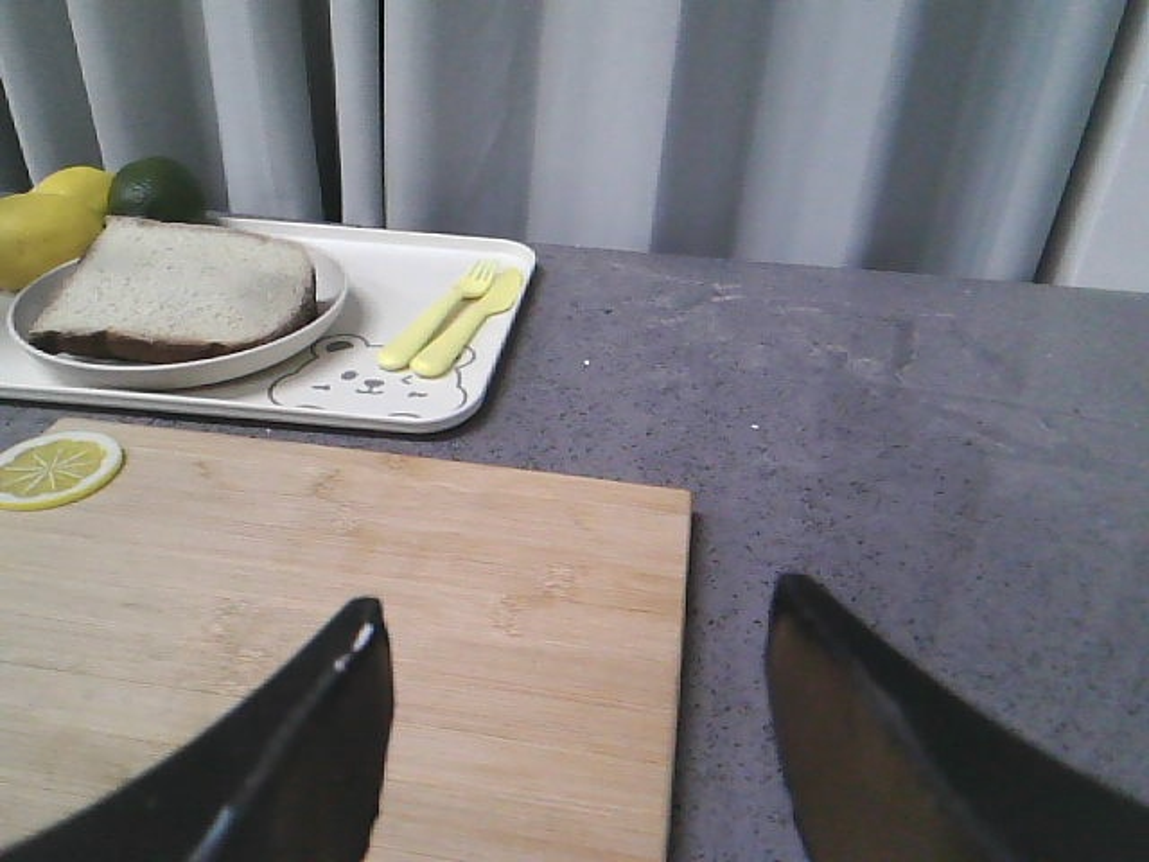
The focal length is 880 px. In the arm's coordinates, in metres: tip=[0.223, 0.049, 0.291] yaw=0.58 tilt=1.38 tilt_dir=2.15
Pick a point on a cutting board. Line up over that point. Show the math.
Cutting board: pixel (157, 593)
Spot straight below the gripper: below the picture
Offset right in the picture ≈ -0.170 m
Offset up in the picture ≈ 0.184 m
Picture right, in the arm's axes = (cos(yaw), sin(yaw)) = (cos(0.58), sin(0.58)) = (0.836, 0.548)
Picture up, in the arm's axes = (-sin(yaw), cos(yaw)) = (-0.548, 0.836)
Move = offset right × picture right + offset up × picture up = -0.170 × (0.836, 0.548) + 0.184 × (-0.548, 0.836) = (-0.243, 0.061) m
Target = tip + move = (0.223, 0.049) + (-0.243, 0.061) = (-0.020, 0.110) m
Distance to move = √((-0.243)² + 0.061²) = 0.251 m
Lined up to begin with (within 0.02 m)? 0.251 ≥ 0.02, so no
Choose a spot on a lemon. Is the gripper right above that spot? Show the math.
Lemon: pixel (49, 471)
Spot straight below the gripper: below the picture
Offset right in the picture ≈ -0.246 m
Offset up in the picture ≈ 0.257 m
Picture right, in the arm's axes = (cos(yaw), sin(yaw)) = (cos(0.58), sin(0.58)) = (0.836, 0.548)
Picture up, in the arm's axes = (-sin(yaw), cos(yaw)) = (-0.548, 0.836)
Move = offset right × picture right + offset up × picture up = -0.246 × (0.836, 0.548) + 0.257 × (-0.548, 0.836) = (-0.346, 0.080) m
Target = tip + move = (0.223, 0.049) + (-0.346, 0.080) = (-0.123, 0.129) m
Distance to move = √((-0.346)² + 0.080²) = 0.355 m
Lined up (within 0.02 m)? 0.355 ≥ 0.02, so no
